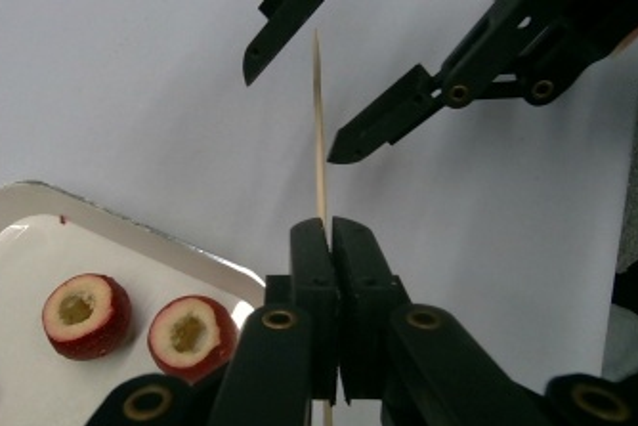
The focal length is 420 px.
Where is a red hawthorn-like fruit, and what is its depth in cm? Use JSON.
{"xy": [86, 310], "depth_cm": 15.6}
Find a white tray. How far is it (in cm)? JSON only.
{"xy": [29, 235], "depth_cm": 18.4}
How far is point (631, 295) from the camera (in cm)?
31.6
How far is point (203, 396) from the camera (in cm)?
6.2
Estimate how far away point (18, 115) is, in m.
0.216
